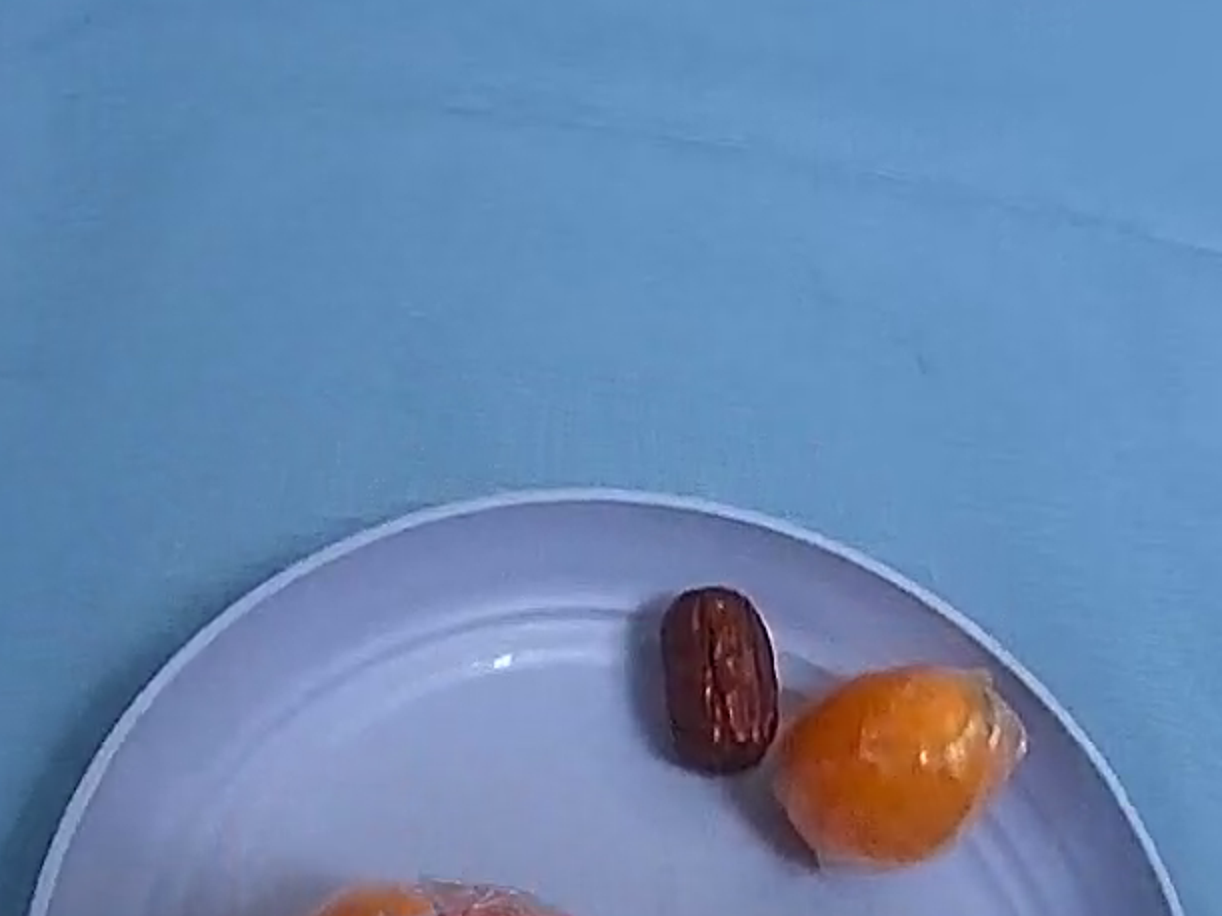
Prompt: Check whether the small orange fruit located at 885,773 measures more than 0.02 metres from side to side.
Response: Yes.

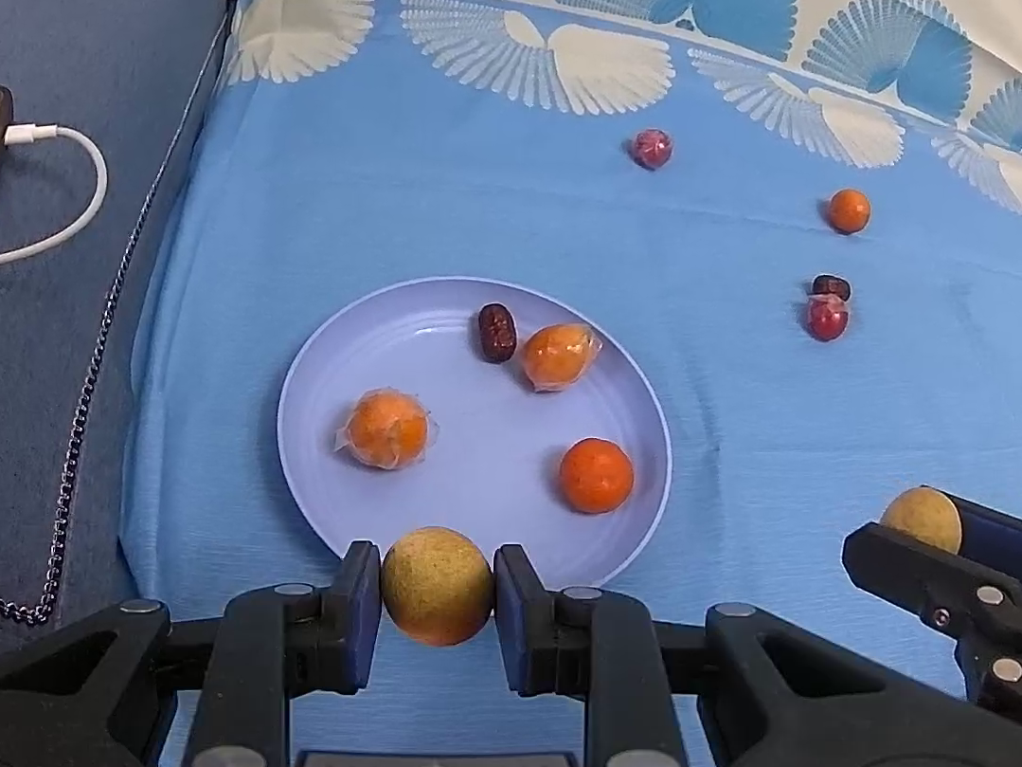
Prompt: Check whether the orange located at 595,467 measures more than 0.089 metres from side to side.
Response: No.

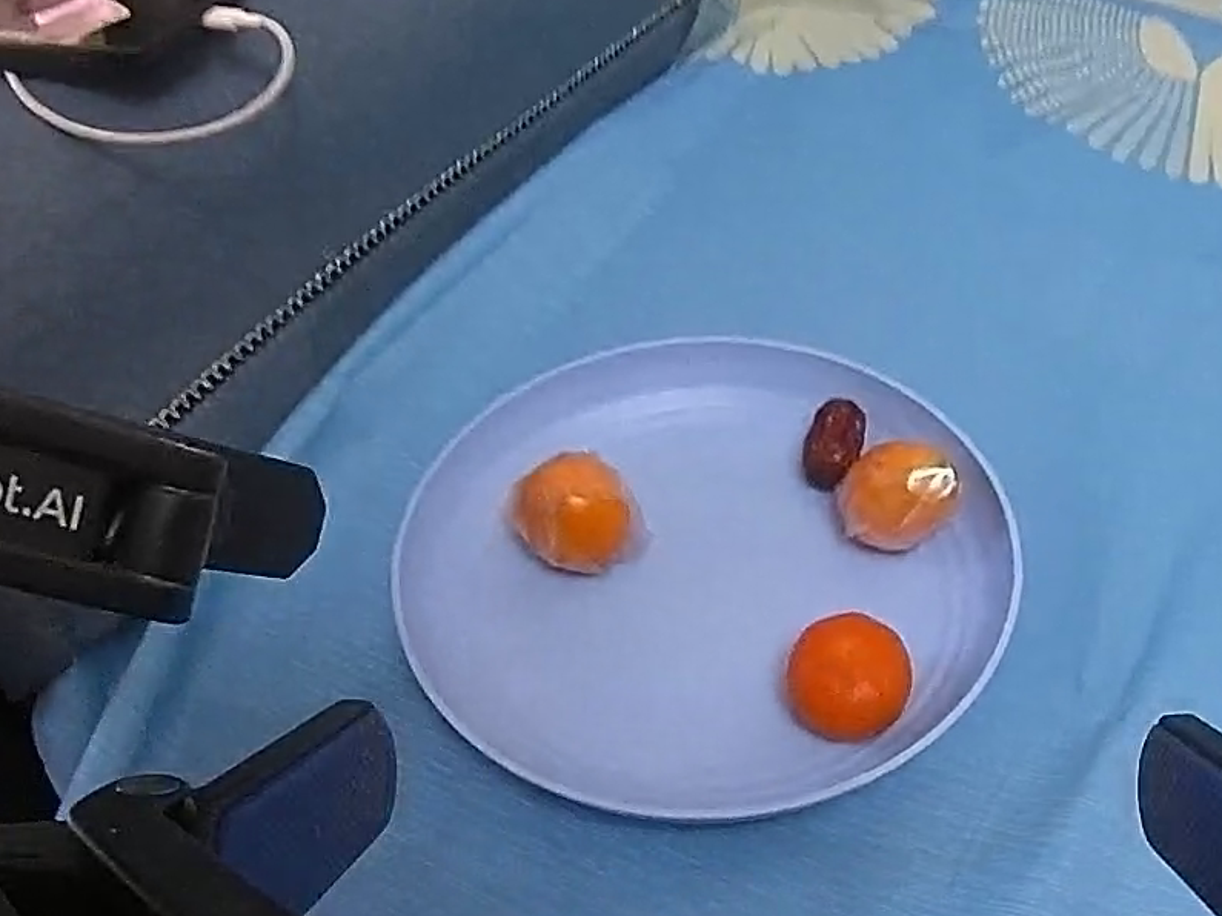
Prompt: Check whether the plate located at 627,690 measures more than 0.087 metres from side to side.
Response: Yes.

